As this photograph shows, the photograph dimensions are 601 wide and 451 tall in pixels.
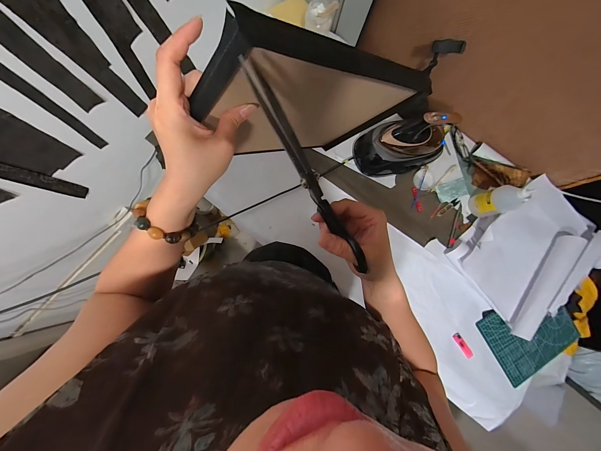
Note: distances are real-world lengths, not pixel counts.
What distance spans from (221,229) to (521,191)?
1332 mm

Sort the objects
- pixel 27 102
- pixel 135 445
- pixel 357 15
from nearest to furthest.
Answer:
pixel 135 445, pixel 27 102, pixel 357 15

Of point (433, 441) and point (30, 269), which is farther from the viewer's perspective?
point (30, 269)

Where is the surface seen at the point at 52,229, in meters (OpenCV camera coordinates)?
(-0.839, 0.012, 0.857)

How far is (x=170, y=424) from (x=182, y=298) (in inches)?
4.93

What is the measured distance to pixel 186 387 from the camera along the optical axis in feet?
0.602

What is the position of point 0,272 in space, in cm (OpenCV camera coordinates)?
(-91.2, 14.1, 76.8)

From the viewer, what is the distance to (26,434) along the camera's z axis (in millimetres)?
149

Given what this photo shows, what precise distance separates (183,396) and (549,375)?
1.504m

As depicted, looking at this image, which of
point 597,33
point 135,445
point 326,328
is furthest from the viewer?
point 597,33

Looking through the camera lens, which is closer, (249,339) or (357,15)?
(249,339)

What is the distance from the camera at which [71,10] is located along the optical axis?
0.472 metres

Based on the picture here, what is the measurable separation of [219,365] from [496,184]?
3.311 feet

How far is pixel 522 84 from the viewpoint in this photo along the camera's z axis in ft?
2.460

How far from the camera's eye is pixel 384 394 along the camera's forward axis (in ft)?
0.759

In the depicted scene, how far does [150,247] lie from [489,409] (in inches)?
39.43

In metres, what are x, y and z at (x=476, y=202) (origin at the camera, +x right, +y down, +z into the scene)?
(0.571, -0.075, 0.822)

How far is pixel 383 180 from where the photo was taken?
2.787 ft

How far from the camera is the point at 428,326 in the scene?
793mm

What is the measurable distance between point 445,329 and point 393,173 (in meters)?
0.523

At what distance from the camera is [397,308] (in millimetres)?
350

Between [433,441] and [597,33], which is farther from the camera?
[597,33]

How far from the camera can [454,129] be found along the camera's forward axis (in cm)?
89.5
